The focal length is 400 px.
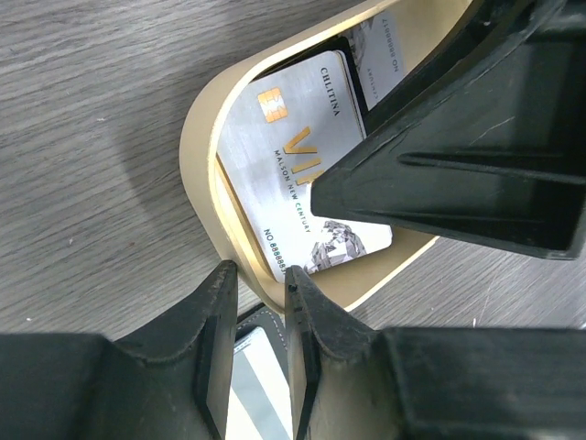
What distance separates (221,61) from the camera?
0.154 metres

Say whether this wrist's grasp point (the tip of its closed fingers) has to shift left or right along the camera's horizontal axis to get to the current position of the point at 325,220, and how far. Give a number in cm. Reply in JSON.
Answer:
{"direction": "right", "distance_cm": 2.6}

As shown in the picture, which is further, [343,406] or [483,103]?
[483,103]

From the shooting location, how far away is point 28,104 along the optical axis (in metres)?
0.123

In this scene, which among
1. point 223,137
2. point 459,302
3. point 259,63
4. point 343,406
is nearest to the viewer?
point 343,406

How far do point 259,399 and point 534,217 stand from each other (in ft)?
0.464

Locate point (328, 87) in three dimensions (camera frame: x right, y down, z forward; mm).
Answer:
(14, -52, 158)

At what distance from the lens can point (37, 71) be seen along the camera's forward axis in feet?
0.401

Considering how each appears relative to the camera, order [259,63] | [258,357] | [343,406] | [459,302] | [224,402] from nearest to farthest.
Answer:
[343,406]
[224,402]
[259,63]
[258,357]
[459,302]

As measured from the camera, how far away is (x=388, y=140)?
126mm

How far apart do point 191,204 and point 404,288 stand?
0.146 meters

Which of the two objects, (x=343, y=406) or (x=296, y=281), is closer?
(x=343, y=406)

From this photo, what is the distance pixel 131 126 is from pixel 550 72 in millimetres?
131

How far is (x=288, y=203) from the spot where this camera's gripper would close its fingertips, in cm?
3.0

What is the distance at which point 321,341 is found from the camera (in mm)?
73

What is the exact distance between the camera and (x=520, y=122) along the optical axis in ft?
0.377

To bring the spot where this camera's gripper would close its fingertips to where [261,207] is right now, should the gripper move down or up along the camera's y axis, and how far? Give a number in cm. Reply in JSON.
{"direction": "up", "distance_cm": 2.4}

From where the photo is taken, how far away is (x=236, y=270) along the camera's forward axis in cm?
13.5

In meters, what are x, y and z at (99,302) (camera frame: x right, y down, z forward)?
(-0.076, 0.033, 0.150)

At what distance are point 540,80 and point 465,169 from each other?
29 millimetres

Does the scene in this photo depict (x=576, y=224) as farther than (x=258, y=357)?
No

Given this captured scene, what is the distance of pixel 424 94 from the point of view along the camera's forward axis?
121 millimetres

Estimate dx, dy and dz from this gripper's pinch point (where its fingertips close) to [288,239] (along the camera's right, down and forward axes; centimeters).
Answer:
(1.1, -1.1, 1.7)

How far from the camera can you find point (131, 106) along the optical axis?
0.140 metres

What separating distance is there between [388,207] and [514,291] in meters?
0.233

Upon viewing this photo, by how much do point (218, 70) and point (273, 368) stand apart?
13.8 centimetres

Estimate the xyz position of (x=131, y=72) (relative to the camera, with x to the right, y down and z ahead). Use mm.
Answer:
(-58, -52, 137)
